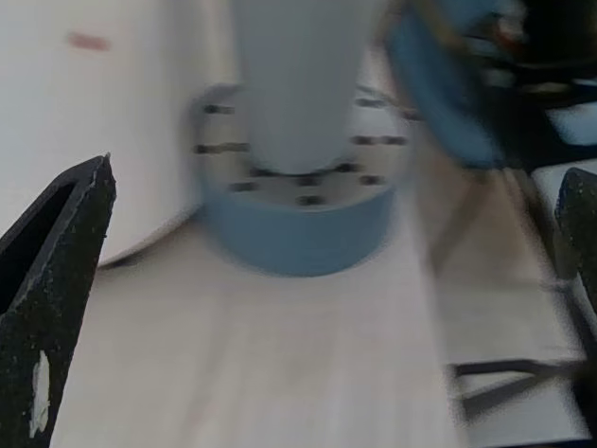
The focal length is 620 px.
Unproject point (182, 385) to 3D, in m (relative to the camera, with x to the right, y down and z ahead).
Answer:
(-0.054, 0.075, 0.288)

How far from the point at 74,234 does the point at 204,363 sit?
19.9 centimetres

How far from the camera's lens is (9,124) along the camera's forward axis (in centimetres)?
24.7

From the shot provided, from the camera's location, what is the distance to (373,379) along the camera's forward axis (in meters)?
0.292

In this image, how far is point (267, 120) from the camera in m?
0.298

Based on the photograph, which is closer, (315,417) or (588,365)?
(315,417)

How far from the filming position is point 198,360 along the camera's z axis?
0.975ft

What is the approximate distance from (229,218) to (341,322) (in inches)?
3.10

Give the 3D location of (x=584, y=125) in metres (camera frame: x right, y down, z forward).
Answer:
(0.236, -0.082, 0.511)

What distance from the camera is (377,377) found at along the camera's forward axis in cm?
29.3

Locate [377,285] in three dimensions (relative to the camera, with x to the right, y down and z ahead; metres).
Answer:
(0.042, 0.032, 0.330)

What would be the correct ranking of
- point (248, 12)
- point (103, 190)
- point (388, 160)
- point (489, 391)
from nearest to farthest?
point (103, 190) → point (248, 12) → point (388, 160) → point (489, 391)

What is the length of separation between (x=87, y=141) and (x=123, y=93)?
0.087ft

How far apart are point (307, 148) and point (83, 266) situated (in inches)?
8.11

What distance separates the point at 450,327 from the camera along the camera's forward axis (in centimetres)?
116.2

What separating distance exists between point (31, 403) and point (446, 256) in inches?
48.35

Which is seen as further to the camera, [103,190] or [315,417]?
[315,417]

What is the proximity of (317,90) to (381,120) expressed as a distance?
0.072m

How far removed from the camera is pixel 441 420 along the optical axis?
27.8cm

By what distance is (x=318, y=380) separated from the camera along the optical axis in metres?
0.291

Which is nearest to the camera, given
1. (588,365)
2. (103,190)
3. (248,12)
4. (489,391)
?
(103,190)

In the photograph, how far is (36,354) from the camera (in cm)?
9.1
